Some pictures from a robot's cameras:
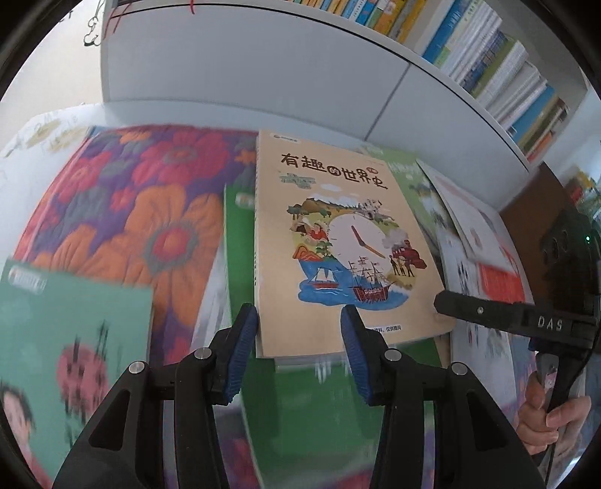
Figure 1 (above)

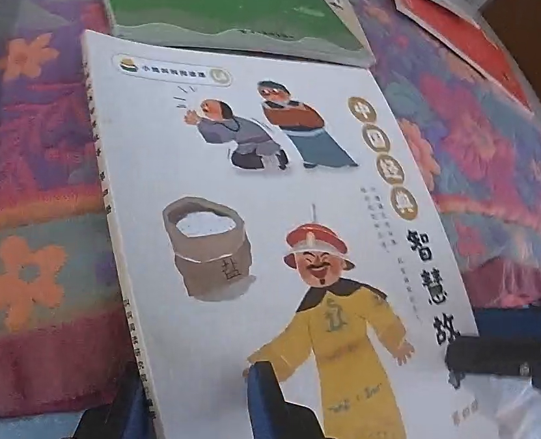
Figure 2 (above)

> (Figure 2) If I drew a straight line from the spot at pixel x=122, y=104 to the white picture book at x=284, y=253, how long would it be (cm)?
8.6 centimeters
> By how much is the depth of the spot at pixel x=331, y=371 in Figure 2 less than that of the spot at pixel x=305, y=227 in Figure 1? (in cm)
3.1 centimeters
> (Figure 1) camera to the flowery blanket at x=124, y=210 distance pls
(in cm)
14.6 centimeters
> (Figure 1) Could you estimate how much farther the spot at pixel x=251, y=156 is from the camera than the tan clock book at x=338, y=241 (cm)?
5.2 centimeters
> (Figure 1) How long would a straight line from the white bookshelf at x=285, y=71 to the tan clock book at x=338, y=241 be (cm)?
27.3 centimeters
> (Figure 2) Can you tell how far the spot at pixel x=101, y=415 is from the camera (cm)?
7.9 centimeters
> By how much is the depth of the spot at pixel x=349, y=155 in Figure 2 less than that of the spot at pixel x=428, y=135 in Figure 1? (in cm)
15.4 centimeters
